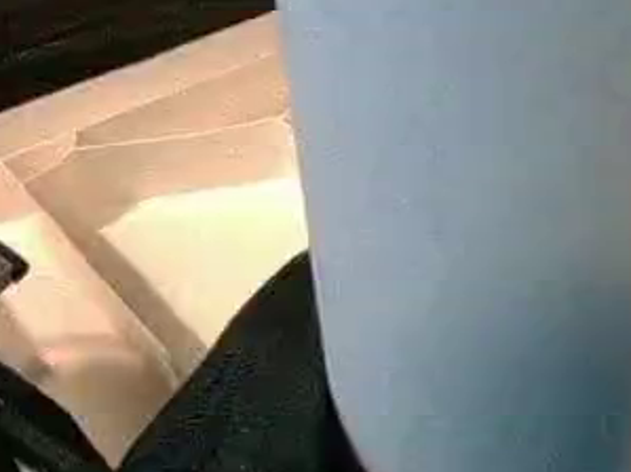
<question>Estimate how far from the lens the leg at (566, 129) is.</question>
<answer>0.048 meters.</answer>
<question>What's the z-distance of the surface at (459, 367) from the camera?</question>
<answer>0.060 meters.</answer>
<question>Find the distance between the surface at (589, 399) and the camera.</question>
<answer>0.058 meters.</answer>
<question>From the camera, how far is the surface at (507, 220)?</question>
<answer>0.052 meters.</answer>
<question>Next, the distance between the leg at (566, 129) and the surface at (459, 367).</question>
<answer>0.020 meters.</answer>
